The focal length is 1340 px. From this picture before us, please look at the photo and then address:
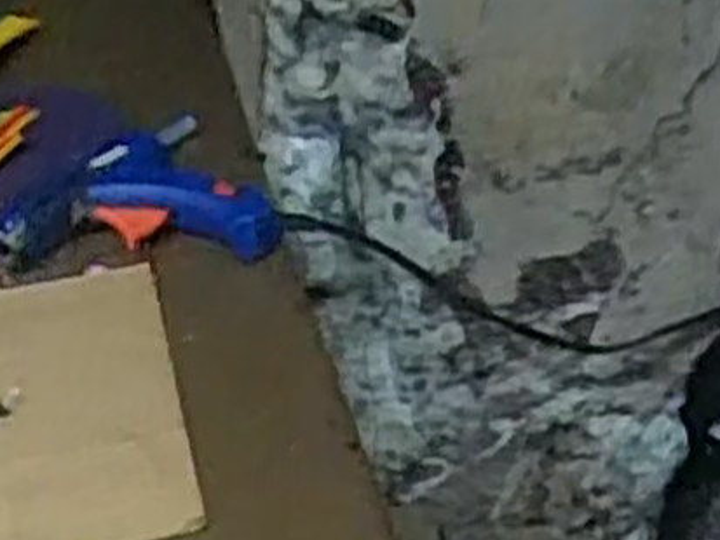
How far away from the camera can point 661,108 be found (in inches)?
23.05

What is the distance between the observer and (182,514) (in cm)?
48.0

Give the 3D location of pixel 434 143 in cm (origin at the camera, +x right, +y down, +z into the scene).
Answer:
(3.0, -5.3, 58.0)

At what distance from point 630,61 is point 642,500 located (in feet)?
0.94

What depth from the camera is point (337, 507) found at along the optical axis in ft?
1.58

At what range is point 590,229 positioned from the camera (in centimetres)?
61.5

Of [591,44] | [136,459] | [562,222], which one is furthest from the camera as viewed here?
[562,222]

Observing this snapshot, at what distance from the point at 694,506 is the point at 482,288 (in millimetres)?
277

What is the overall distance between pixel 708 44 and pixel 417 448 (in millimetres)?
242

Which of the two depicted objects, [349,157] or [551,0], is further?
[349,157]

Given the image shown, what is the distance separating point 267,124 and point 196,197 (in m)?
0.07

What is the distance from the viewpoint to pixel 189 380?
1.739 feet

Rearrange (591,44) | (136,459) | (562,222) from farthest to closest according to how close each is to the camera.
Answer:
(562,222)
(591,44)
(136,459)

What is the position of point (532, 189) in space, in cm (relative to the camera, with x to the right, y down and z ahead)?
(7.2, -3.4, 59.5)

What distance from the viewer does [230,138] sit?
2.221 feet

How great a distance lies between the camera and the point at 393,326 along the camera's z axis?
0.66 meters

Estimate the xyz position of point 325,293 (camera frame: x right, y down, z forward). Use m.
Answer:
(-0.018, 0.012, 0.675)

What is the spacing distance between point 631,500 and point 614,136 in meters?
0.25

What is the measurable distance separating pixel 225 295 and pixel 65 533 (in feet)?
0.49

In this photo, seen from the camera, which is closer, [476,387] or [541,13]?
[541,13]

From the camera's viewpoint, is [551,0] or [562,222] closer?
[551,0]

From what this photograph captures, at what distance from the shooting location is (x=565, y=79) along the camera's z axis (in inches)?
22.08

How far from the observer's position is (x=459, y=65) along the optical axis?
0.55 m
